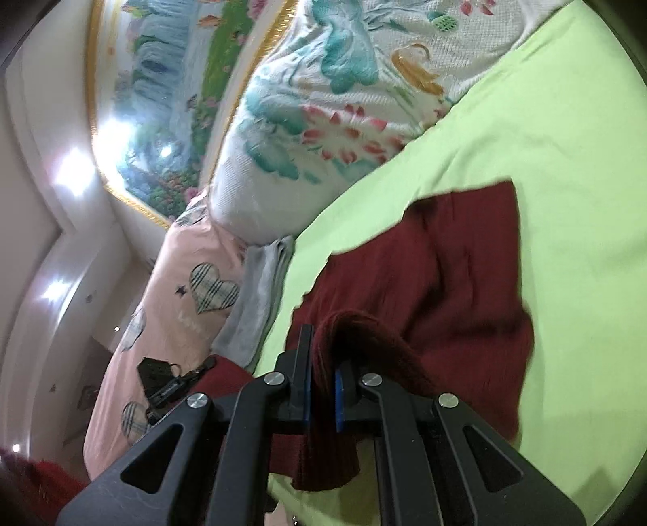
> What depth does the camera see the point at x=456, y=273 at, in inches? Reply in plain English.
The estimated depth of the point at x=456, y=273 from the camera is 9.5 in.
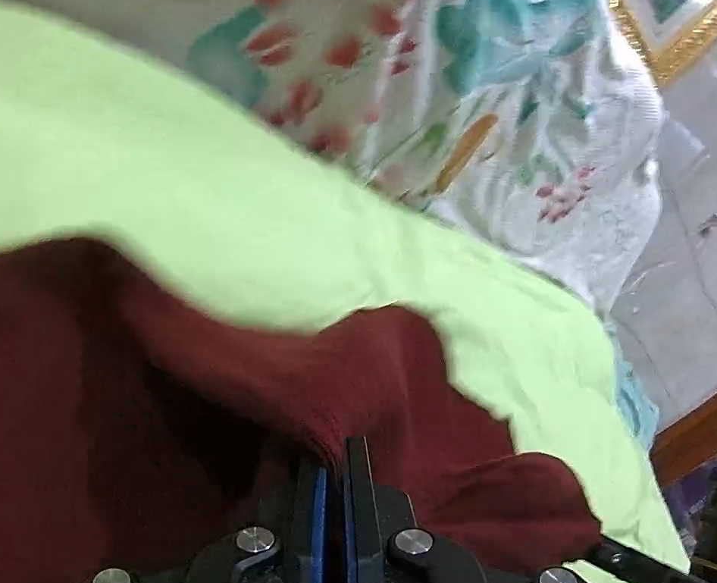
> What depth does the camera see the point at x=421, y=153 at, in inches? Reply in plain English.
The estimated depth of the point at x=421, y=153 from the camera is 19.4 in.
